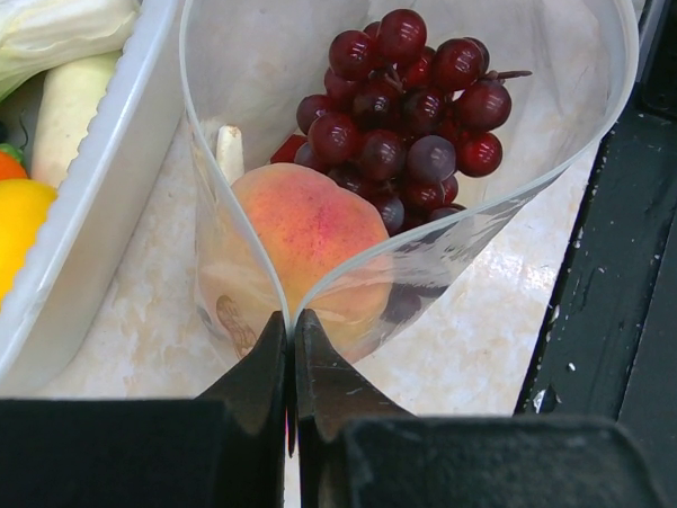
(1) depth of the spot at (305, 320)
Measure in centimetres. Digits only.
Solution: 13
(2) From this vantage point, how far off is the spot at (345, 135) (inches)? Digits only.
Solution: 8
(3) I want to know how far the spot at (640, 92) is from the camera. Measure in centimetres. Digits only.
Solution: 42
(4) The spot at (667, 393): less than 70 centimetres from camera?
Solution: yep
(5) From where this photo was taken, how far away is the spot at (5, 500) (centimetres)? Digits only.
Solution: 3
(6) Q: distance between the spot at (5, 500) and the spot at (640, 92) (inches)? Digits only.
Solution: 19
